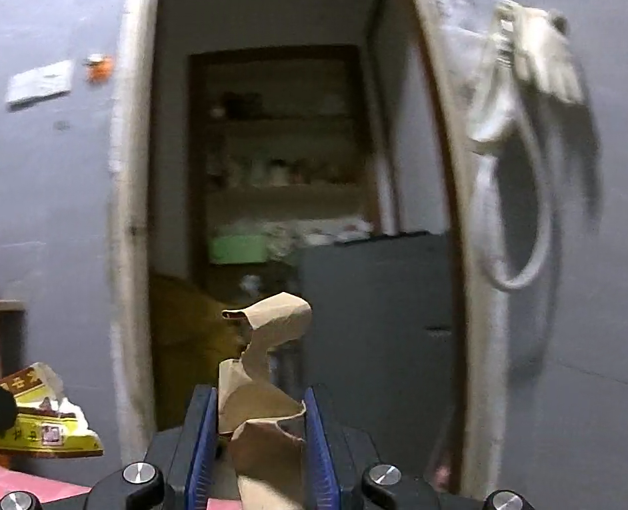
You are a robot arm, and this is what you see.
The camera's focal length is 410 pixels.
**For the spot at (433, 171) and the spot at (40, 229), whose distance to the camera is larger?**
The spot at (433, 171)

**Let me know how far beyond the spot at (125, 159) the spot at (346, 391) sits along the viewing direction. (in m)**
0.336 m

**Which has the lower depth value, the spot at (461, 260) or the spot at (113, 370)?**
The spot at (113, 370)

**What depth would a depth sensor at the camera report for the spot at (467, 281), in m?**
0.813 m

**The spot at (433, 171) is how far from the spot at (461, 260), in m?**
0.651 m

